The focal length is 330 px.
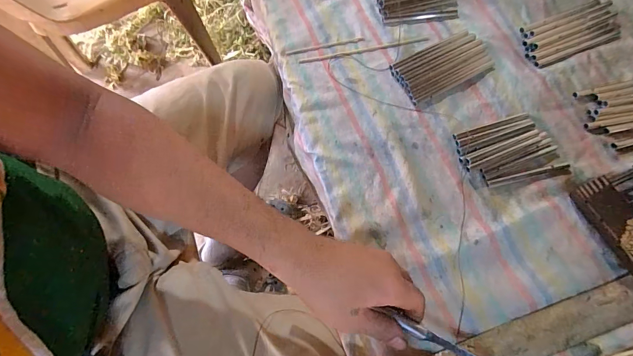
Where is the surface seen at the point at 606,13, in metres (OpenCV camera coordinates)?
(0.415, -0.236, 0.465)

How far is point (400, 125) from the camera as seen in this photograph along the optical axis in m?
0.423

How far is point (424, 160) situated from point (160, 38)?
1097mm

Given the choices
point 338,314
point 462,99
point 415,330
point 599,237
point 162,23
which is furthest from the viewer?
point 162,23

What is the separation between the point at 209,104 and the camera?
486mm

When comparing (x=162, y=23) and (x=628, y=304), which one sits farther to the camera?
(x=162, y=23)

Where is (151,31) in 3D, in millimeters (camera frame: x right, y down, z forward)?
(-568, -506, 1140)

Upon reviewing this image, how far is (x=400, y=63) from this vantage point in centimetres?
45.4

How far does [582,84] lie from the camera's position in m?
0.429

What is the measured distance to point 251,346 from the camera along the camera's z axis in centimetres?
37.7

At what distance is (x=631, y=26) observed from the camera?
46.6 centimetres

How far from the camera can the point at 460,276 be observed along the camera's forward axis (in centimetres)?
35.5

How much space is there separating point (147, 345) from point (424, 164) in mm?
383

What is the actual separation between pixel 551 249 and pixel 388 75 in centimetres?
28.1

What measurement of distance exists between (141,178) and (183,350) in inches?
8.39

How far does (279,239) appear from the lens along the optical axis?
0.278 m

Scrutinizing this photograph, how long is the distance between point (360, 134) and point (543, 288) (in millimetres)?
259

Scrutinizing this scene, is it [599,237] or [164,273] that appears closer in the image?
[599,237]

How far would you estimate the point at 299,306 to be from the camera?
0.426m

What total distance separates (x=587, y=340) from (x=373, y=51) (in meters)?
0.410

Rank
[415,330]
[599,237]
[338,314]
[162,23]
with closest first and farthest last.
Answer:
[338,314] → [415,330] → [599,237] → [162,23]

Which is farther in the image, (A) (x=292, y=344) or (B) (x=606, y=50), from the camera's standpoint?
(B) (x=606, y=50)

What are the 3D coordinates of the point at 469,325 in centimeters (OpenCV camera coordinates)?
(15.4, 14.8, 33.8)
